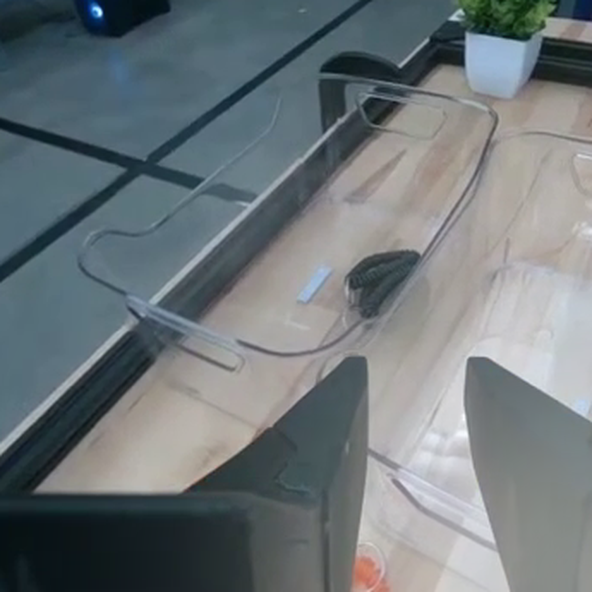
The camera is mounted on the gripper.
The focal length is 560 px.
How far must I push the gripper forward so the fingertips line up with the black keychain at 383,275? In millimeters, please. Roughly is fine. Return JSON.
{"result_mm": 288}
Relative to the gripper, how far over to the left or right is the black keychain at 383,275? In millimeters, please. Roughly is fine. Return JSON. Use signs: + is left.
{"left_mm": 1}
